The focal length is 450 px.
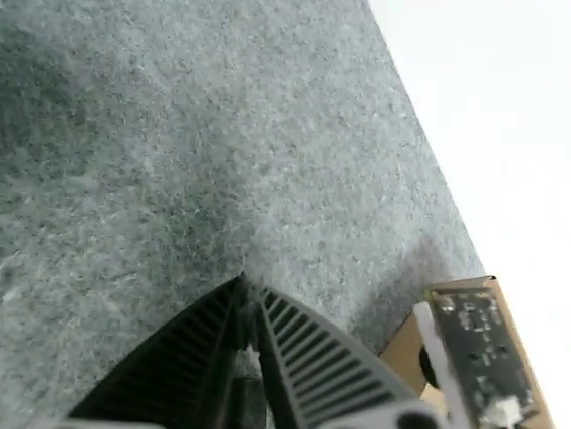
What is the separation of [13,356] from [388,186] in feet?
0.962

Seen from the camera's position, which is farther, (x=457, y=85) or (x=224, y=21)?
(x=457, y=85)

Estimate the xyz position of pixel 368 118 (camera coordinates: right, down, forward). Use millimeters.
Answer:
(69, -80, 380)

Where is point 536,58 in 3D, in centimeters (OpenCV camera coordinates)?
(21.8, -13.5, 40.2)

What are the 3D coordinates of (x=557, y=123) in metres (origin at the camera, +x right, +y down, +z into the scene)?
(0.243, -0.082, 0.413)

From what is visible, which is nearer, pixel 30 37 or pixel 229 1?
pixel 30 37

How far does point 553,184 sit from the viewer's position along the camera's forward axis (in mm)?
436

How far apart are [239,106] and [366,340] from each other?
0.583 feet

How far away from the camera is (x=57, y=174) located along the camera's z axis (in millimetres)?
192

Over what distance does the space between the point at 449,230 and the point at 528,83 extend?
5.79 inches

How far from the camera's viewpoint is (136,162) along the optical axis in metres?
0.220

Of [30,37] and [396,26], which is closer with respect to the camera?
[30,37]

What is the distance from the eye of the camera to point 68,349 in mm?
180

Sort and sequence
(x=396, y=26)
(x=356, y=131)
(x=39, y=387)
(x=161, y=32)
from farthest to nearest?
(x=396, y=26) → (x=356, y=131) → (x=161, y=32) → (x=39, y=387)

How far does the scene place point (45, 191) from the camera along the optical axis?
18.7cm

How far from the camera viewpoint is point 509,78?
0.418 metres

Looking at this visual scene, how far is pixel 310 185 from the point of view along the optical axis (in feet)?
1.006

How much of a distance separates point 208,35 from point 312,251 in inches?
5.77

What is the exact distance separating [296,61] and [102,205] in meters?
0.186

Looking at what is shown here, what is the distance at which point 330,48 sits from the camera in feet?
1.190

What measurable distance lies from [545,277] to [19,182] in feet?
1.594

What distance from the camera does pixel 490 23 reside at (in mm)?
407

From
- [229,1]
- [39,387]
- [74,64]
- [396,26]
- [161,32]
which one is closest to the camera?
[39,387]
